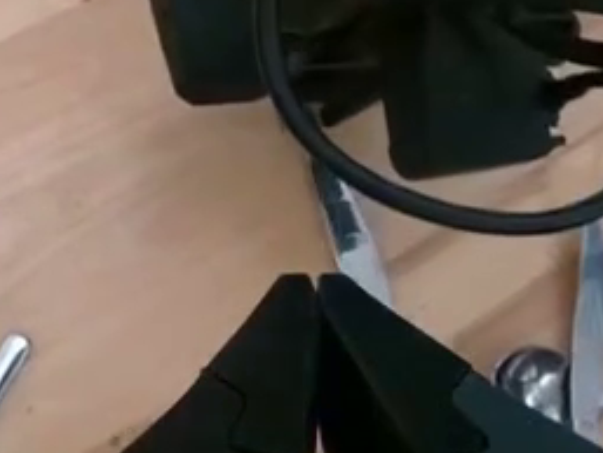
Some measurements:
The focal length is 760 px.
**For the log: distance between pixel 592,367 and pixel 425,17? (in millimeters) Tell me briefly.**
Measured point to point, pixel 592,367 and pixel 425,17 are 239 millimeters apart.

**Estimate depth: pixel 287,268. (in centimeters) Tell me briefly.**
Pixel 287,268 appears at a camera distance of 36.7 centimeters.

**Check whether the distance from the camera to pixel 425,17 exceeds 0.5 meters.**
no

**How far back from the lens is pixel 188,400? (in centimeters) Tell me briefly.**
The z-distance from the camera to pixel 188,400 is 7.0 centimeters.

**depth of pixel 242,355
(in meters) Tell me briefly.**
The range from the camera to pixel 242,355 is 0.079 meters.

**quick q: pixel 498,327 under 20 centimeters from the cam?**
no

